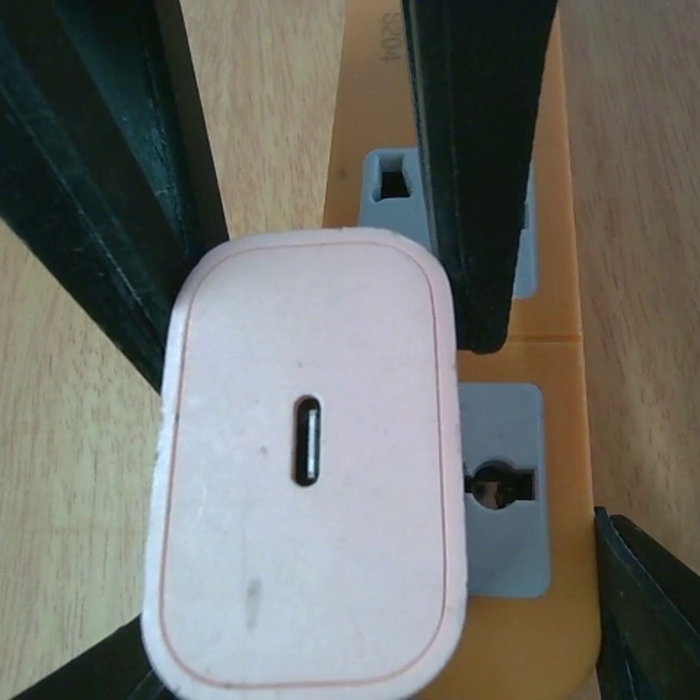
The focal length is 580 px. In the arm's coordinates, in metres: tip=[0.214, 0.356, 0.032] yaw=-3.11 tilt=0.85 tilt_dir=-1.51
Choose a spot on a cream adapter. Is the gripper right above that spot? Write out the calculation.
Cream adapter: at (304, 569)
Where the gripper would land: (438, 549)
Error right in the image ≈ -0.009 m
Error up in the image ≈ -0.005 m
Image right, in the arm's axes = (cos(yaw), sin(yaw)) = (cos(-3.11), sin(-3.11)) = (-1.000, -0.032)
Image up, in the arm's axes = (-sin(yaw), cos(yaw)) = (0.032, -1.000)
Move = error right · image right + error up · image up = -0.009 · (-1.000, -0.032) + (-0.005) · (0.032, -1.000) = (0.009, 0.005) m
Target = tip + move = (0.214, 0.356) + (0.009, 0.005) = (0.223, 0.361) m
Distance to move = √(0.009² + 0.005²) = 0.010 m
Lined up (within 0.02 m)? 0.010 < 0.02, so yes
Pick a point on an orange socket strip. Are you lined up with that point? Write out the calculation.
Orange socket strip: at (531, 648)
Where the gripper would land: (438, 549)
Error right in the image ≈ 0.014 m
Error up in the image ≈ -0.013 m
Image right, in the arm's axes = (cos(yaw), sin(yaw)) = (cos(-3.11), sin(-3.11)) = (-1.000, -0.032)
Image up, in the arm's axes = (-sin(yaw), cos(yaw)) = (0.032, -1.000)
Move = error right · image right + error up · image up = 0.014 · (-1.000, -0.032) + (-0.013) · (0.032, -1.000) = (-0.014, 0.013) m
Target = tip + move = (0.214, 0.356) + (-0.014, 0.013) = (0.200, 0.369) m
Distance to move = √((-0.014)² + 0.013²) = 0.019 m
Lined up (within 0.02 m)? 0.019 < 0.02, so yes
